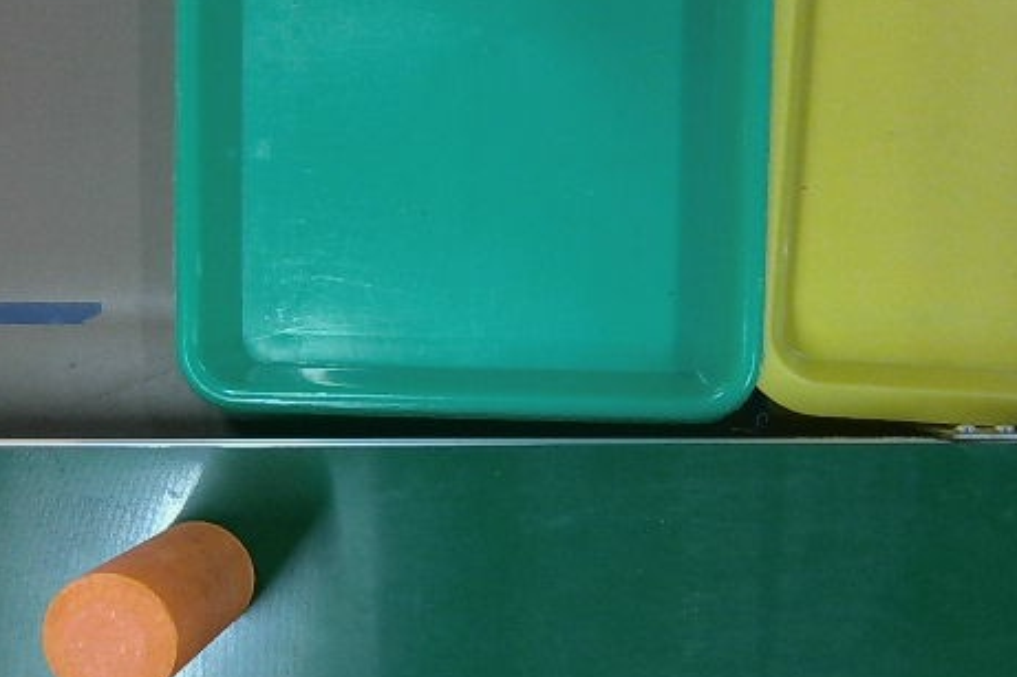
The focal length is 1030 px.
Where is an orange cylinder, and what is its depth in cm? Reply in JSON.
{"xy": [135, 618], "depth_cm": 32.8}
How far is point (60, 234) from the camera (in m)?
0.468
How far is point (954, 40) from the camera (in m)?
0.444
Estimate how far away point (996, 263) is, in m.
0.451
